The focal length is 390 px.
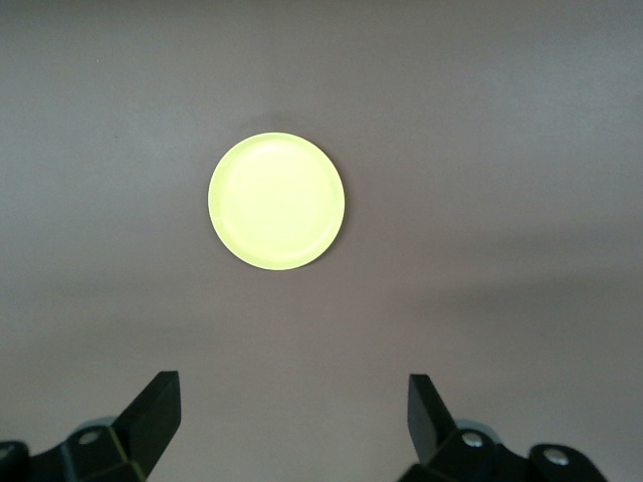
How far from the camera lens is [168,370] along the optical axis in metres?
0.60

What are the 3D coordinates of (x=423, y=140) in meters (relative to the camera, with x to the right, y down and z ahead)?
(0.133, -0.137, 0.518)

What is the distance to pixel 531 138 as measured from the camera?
509 mm

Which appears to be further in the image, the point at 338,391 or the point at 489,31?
the point at 338,391

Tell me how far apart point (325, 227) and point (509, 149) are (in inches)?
10.53

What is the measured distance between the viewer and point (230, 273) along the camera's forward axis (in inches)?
22.38

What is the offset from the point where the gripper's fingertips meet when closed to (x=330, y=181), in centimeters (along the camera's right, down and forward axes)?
(1.9, -14.3, 36.3)

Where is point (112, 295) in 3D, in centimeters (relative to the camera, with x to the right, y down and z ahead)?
(-32.1, 8.1, 58.5)

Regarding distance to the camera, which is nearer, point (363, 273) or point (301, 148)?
point (301, 148)

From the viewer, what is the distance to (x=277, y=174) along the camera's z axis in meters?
0.53

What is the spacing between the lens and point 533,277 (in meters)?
0.54

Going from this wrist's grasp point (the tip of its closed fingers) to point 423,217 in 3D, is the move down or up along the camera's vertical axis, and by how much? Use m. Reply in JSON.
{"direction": "up", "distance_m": 0.094}

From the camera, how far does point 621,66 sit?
1.600ft

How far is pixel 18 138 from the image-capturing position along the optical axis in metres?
0.55

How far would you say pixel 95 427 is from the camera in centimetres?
11.1

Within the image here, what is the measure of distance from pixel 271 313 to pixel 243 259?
0.09 meters

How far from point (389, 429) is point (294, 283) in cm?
27.1

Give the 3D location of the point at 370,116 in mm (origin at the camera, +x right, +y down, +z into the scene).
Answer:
(62, -168, 518)

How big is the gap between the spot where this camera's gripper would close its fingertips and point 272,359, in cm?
44.5

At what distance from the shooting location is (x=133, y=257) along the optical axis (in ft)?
1.88

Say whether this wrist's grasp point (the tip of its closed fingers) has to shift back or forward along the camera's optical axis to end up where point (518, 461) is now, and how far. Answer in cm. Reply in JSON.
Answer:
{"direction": "back", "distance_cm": 6.1}

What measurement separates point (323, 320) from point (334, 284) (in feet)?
0.19

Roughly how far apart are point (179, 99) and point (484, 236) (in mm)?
459

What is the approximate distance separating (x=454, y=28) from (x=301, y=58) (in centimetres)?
19.9

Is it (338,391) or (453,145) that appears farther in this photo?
(338,391)
